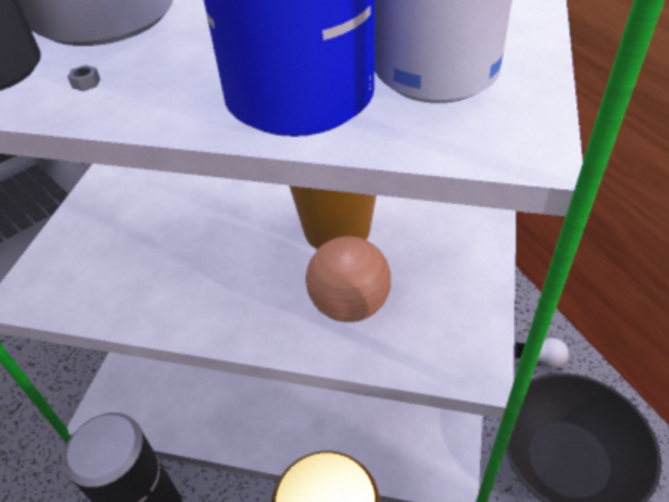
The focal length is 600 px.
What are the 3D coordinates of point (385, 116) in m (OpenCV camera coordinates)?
(0.023, -0.062, 0.275)

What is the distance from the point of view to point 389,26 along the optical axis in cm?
25.8

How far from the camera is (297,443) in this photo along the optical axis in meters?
0.539

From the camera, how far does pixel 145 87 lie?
30.1cm

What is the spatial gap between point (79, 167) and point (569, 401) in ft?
2.206

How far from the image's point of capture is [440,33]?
248 mm

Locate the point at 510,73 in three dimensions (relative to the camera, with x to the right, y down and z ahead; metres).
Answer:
(0.087, -0.088, 0.294)

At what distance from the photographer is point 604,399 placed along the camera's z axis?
53.7 cm

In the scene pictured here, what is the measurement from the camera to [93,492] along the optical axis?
410mm

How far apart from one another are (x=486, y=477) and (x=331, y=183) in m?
0.276

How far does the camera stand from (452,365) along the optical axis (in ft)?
1.261

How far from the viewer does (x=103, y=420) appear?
431 mm

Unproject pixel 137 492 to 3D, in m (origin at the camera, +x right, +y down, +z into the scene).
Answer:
(-0.138, 0.170, 0.432)

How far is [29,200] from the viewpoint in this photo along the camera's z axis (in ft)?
2.561
